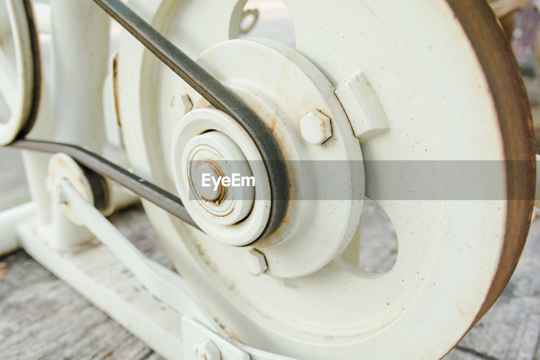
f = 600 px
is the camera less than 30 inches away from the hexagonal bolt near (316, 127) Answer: yes
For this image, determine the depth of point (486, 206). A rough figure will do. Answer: 13 inches
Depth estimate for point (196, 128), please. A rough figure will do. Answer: 16 inches
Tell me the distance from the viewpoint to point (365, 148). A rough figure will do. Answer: 15 inches
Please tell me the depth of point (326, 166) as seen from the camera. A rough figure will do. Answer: 15 inches
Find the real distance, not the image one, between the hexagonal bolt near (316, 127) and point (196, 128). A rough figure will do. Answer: 4 inches
